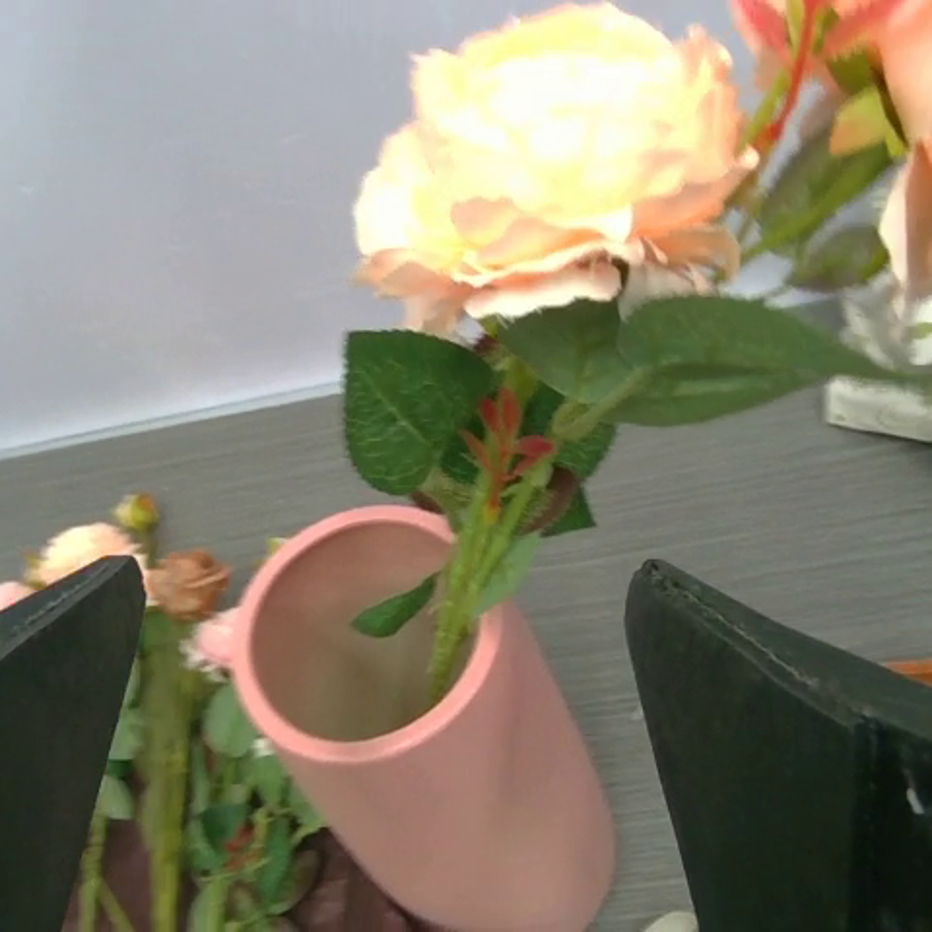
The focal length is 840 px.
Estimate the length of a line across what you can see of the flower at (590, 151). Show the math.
True span ≈ 7.1 cm
Edge pixels: (353, 210), (739, 115)
Apparent span = sqrt((739 - 353)^2 + (210 - 115)^2) = 398 px
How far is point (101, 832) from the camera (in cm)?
52.6
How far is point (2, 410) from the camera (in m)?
0.77
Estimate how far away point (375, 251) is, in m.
0.16
